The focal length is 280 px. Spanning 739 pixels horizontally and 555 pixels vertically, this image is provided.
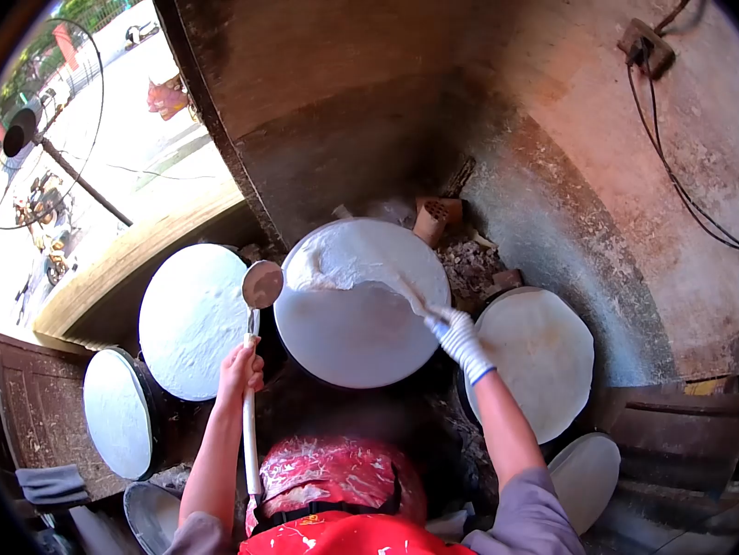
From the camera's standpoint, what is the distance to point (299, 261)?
0.596 metres

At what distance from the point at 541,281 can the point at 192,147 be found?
10.926 feet

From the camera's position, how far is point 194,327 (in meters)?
0.558

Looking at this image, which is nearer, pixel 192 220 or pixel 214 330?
pixel 214 330

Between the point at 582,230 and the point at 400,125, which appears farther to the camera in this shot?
the point at 400,125

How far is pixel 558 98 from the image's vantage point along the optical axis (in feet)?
1.445

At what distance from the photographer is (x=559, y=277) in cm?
72.7

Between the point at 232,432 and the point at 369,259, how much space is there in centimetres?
42.8

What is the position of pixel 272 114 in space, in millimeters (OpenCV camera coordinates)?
(-227, -374, 546)

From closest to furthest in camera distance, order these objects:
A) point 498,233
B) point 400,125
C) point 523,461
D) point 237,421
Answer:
1. point 523,461
2. point 237,421
3. point 400,125
4. point 498,233

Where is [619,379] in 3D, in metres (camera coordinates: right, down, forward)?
(0.780, 0.316, 0.583)

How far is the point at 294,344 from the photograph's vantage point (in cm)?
55.6

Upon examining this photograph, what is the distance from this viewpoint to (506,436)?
335 mm

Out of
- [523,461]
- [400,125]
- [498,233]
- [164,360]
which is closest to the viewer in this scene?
[523,461]

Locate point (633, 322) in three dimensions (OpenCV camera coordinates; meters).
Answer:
(0.693, 0.112, 0.495)

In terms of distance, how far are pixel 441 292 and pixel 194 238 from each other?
1.093 metres

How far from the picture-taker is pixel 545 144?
0.553 meters

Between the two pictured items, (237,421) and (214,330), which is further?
(214,330)

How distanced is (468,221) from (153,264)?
4.541 ft

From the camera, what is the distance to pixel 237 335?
0.563 metres

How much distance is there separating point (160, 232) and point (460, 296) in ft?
3.808

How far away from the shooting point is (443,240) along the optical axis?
1.048 m

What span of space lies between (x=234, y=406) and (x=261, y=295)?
0.767 feet
